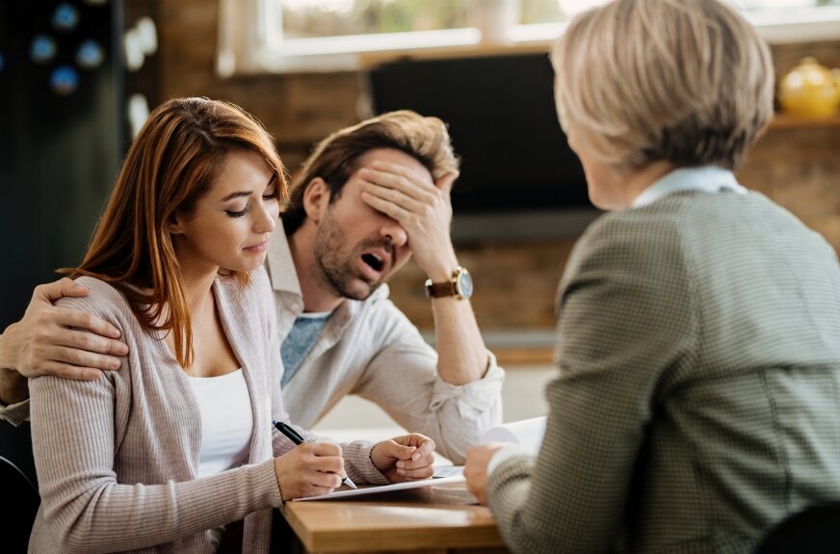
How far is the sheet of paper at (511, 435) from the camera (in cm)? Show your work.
Edge pixels: (483, 436), (543, 436)
Physical span ≈ 6.7 cm
Span in pixels = 543 − 483 = 60 px
Focal length ≈ 1970 px
Distance = focal length × physical span ÷ span in pixels = 1970 × 6.7 ÷ 60 = 220.0 cm
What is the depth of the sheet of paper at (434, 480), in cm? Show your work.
Edge pixels: (295, 500), (464, 476)
Physical span ≈ 19.2 cm
Span in pixels = √((464 − 295)² + (500 − 476)²) = 171 px
Distance = focal length × physical span ÷ span in pixels = 1970 × 19.2 ÷ 171 = 221.2 cm
